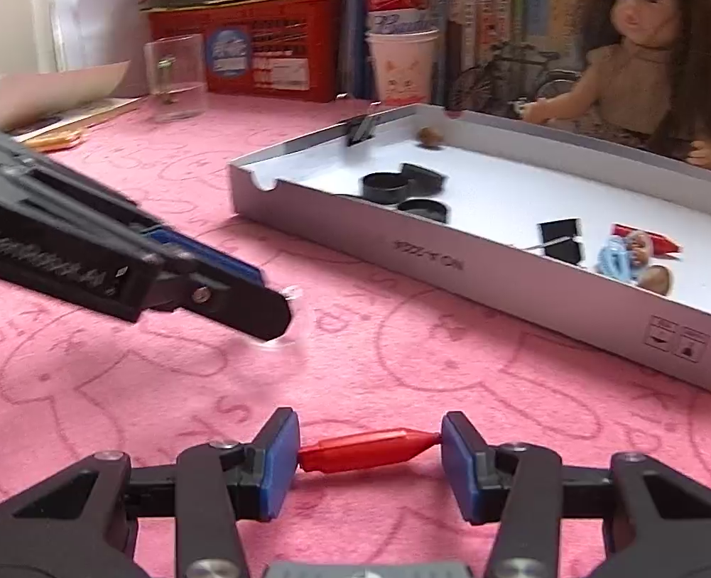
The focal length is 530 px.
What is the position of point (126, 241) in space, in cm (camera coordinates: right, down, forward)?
(-6.5, -1.4, 14.1)

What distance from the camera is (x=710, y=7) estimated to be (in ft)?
1.014

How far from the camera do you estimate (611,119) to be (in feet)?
1.425

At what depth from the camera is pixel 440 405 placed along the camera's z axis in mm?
194

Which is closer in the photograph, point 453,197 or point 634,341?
point 634,341

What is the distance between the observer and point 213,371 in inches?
8.33

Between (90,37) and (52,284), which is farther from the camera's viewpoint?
(90,37)

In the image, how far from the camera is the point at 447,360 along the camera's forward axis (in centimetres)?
21.7

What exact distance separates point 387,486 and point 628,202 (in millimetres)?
305

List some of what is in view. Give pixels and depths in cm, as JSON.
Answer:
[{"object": "red cap", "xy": [365, 451], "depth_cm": 15.4}]

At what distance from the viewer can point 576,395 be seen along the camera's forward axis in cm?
19.4

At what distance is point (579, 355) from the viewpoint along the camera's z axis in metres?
0.215

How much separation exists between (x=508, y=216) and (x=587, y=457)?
7.77 inches

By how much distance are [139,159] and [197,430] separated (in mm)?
370

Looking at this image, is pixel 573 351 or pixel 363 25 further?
pixel 363 25

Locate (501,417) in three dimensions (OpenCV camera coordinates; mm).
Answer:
(54, 48, 188)

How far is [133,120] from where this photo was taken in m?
0.631

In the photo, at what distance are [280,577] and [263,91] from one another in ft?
2.441
